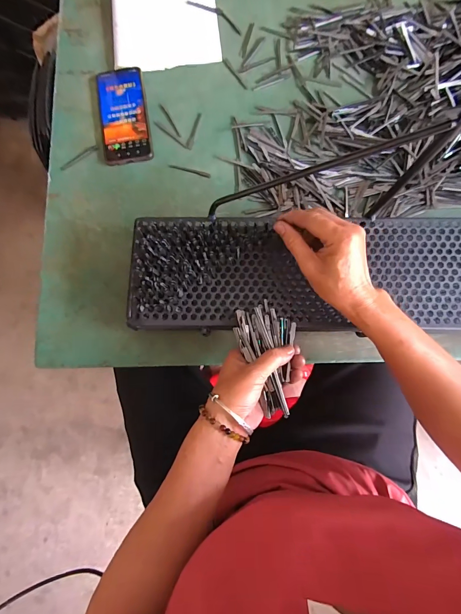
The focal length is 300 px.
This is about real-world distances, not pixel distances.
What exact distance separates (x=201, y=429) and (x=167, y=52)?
59.6cm

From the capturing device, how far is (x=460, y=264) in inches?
15.04

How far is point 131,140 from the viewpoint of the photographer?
1.577 feet

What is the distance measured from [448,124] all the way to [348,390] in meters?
0.37

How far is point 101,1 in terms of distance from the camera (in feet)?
1.74

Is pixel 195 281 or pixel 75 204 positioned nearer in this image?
pixel 195 281

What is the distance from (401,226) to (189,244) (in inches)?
10.64

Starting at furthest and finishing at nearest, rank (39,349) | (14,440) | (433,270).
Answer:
(14,440) > (39,349) > (433,270)

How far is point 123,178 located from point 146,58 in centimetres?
21.4

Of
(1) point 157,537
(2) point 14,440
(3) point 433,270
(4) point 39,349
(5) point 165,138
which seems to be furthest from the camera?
(2) point 14,440

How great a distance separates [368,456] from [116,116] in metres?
0.64

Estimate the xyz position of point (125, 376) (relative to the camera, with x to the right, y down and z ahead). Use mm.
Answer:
(-187, 123, 540)

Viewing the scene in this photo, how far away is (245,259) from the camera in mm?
386

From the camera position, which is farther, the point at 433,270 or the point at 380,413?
the point at 380,413

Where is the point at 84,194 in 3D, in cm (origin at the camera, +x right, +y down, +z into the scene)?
(-22.6, -17.4, 47.3)

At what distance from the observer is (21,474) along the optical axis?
1021 mm

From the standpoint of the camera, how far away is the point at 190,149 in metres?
0.48

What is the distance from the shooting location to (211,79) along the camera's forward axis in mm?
510

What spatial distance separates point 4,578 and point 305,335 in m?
1.30

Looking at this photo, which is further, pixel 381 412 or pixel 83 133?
pixel 83 133

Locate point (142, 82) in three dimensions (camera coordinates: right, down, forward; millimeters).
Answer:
(-144, -367, 499)

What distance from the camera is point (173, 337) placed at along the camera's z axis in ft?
1.44

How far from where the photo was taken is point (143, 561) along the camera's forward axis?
0.28 metres
